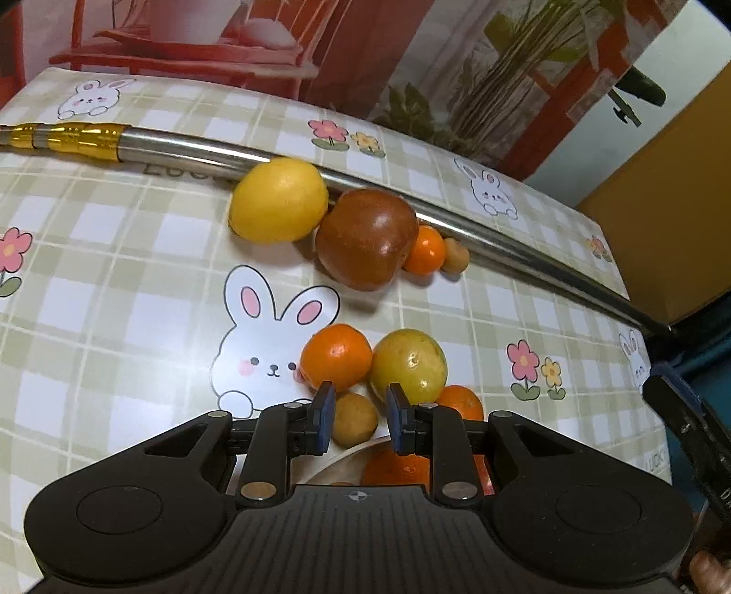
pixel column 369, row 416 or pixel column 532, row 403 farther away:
Pixel column 532, row 403.
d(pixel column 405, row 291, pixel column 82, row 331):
0.215 m.
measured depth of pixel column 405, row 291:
0.245 m.
